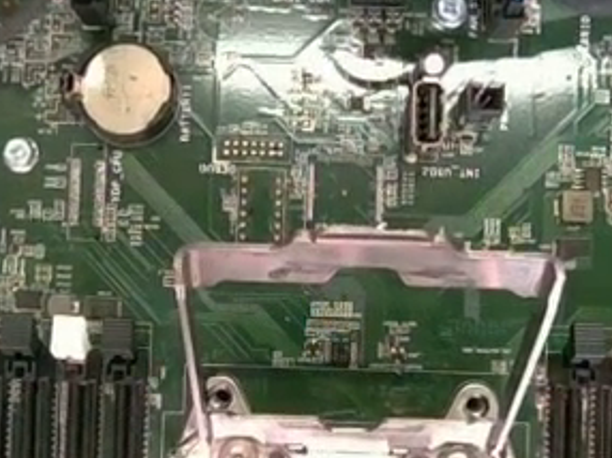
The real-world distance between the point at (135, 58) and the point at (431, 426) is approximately 10.2 centimetres.
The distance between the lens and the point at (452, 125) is 19.2 centimetres.
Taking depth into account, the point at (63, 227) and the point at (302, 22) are 7.0 centimetres apart.
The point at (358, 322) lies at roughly 18.6 centimetres from the camera.
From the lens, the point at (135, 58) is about 18.7 centimetres away.
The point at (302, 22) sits 19.5 centimetres from the camera.
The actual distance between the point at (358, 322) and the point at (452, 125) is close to 4.9 centimetres.
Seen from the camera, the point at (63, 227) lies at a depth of 18.8 centimetres.
